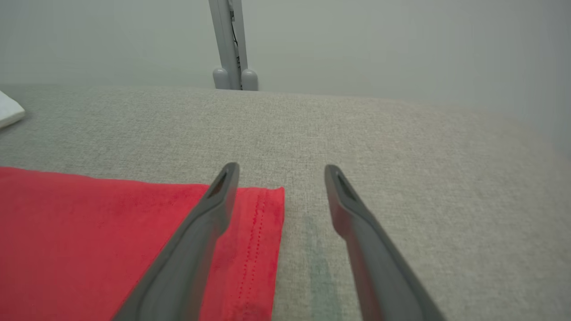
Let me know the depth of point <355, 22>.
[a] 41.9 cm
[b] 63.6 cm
[a] 41.9 cm
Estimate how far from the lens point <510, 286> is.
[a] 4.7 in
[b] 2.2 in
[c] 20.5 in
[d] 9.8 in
[a] 4.7 in
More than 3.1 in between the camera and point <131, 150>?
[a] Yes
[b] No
[a] Yes
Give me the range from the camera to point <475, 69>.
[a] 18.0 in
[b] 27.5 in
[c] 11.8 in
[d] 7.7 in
[a] 18.0 in
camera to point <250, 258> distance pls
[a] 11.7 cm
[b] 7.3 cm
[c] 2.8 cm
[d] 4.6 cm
[a] 11.7 cm
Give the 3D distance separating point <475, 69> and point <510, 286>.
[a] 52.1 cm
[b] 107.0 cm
[a] 52.1 cm
